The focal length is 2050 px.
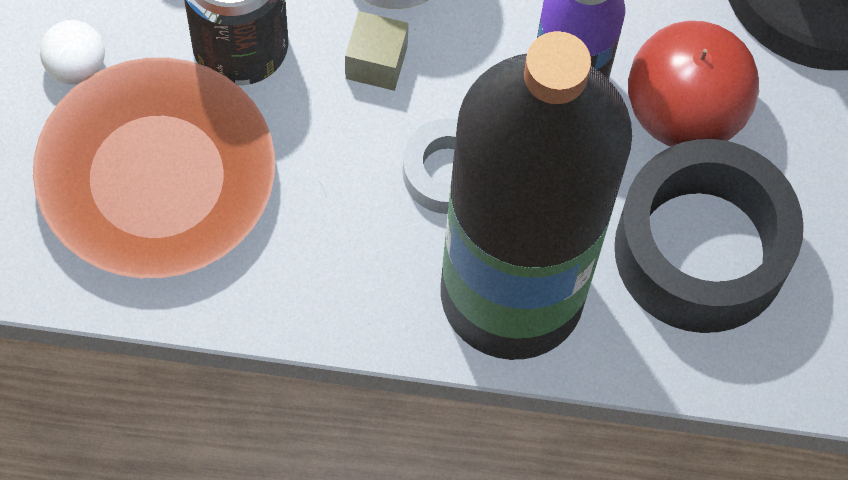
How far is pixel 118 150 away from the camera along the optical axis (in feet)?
4.14

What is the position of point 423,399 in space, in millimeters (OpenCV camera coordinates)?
(0, 145, 1855)

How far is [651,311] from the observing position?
123.2 centimetres

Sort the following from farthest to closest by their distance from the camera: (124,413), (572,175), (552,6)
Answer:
(124,413) → (552,6) → (572,175)

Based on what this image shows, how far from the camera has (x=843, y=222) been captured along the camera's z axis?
1.26m

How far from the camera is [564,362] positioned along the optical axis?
1.22 m

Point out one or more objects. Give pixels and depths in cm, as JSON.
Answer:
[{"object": "cube", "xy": [376, 50], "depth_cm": 126.1}, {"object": "bottle", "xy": [531, 197], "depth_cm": 100.3}]

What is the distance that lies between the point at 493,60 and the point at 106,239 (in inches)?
10.59

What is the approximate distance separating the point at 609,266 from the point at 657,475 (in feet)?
2.05

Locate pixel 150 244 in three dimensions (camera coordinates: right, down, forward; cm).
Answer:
(-16.5, 0.3, 123.7)

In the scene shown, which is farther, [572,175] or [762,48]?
[762,48]

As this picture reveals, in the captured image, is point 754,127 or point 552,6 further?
point 754,127

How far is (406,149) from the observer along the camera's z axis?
1252 millimetres

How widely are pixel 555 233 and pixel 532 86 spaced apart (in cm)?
10.7

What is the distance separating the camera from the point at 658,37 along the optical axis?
1.24 meters

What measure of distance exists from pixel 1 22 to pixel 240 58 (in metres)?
0.17

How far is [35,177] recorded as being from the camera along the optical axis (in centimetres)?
123.7

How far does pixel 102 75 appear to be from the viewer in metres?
1.26
